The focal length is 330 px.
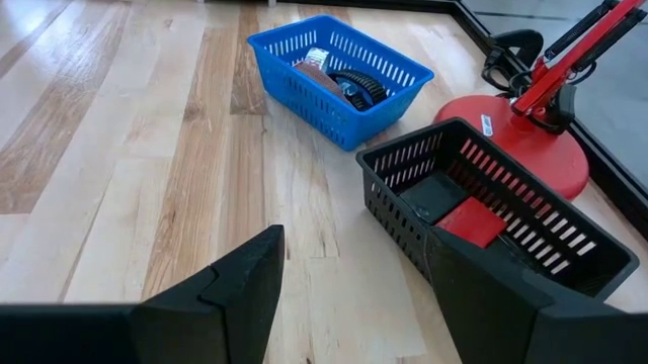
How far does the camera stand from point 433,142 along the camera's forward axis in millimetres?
273

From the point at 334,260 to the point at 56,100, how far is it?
30.7 centimetres

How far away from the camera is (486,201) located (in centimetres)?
26.9

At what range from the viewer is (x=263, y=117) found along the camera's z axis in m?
0.333

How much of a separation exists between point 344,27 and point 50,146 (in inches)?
12.06

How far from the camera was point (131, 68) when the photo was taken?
36.3 cm

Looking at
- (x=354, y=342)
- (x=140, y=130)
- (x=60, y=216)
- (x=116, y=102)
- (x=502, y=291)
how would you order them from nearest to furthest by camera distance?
(x=502, y=291)
(x=354, y=342)
(x=60, y=216)
(x=140, y=130)
(x=116, y=102)

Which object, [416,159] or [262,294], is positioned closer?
[262,294]

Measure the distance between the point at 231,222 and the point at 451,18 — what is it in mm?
537

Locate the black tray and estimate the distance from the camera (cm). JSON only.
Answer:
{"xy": [431, 196], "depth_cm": 26.7}

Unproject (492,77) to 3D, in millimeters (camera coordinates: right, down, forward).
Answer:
(221, -140, 430)

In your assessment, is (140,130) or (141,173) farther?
(140,130)

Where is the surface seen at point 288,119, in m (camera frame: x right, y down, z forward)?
(-0.037, -0.065, 0.335)

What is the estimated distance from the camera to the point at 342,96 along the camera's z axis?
313 mm

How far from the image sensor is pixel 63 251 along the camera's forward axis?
0.713 ft

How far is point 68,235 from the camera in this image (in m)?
0.225

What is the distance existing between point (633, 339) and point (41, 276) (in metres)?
0.275

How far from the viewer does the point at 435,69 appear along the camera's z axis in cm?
44.3
